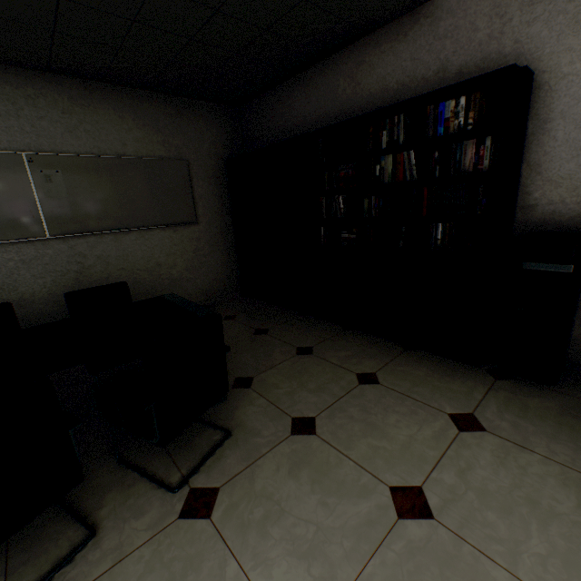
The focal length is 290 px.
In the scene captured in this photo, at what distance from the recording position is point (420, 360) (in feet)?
8.66

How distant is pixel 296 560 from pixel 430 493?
728mm

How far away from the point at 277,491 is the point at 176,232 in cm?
373

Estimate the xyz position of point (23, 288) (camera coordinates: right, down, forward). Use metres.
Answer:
(-3.01, -0.03, 3.27)

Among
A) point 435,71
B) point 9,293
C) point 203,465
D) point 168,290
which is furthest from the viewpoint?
point 168,290

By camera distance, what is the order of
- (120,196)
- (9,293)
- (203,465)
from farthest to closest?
(120,196) > (9,293) > (203,465)

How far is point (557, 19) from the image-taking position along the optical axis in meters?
1.95

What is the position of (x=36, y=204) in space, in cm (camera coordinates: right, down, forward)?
(-281, -95, 321)

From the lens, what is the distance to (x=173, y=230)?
4.26 metres

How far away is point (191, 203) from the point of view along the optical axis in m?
4.34

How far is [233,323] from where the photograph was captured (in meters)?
3.85

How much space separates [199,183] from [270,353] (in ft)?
9.58

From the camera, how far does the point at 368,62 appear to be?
2.95 m

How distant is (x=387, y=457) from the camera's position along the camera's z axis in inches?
66.0

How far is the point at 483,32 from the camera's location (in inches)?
88.3

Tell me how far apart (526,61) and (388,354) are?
250 centimetres

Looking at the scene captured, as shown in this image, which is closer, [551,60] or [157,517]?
[157,517]

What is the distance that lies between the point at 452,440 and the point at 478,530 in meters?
0.52

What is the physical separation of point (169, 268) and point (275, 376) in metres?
2.64

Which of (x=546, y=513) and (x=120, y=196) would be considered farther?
(x=120, y=196)

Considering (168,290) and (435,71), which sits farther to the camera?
(168,290)

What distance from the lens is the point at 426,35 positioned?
2.53m

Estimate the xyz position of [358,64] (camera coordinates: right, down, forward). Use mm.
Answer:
(706, -2355, 3033)
